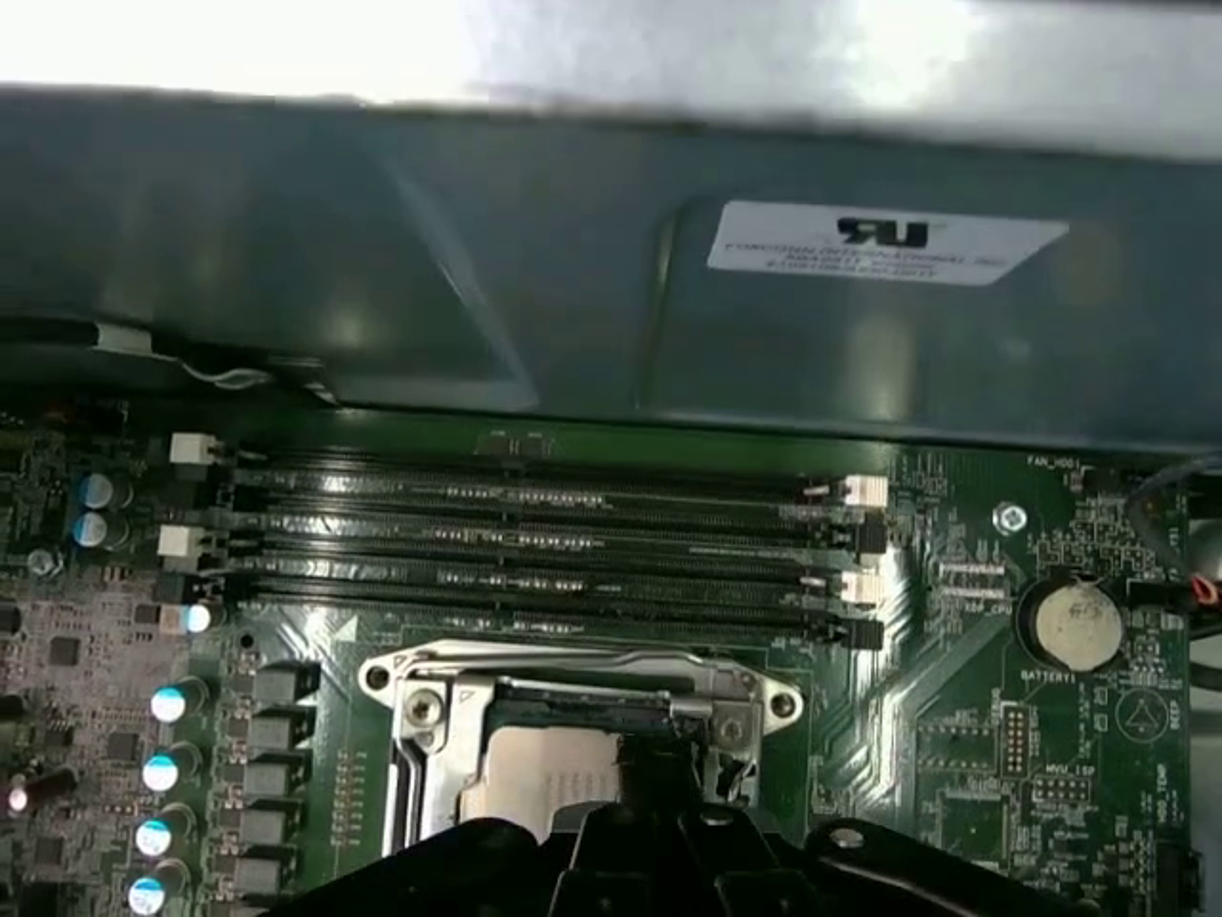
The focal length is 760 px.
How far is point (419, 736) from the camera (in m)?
0.17
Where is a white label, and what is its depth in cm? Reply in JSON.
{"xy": [863, 243], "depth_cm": 7.2}
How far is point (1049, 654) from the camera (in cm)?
17.2
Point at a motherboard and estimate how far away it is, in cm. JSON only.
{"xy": [965, 616], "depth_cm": 17.9}
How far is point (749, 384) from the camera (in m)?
0.14
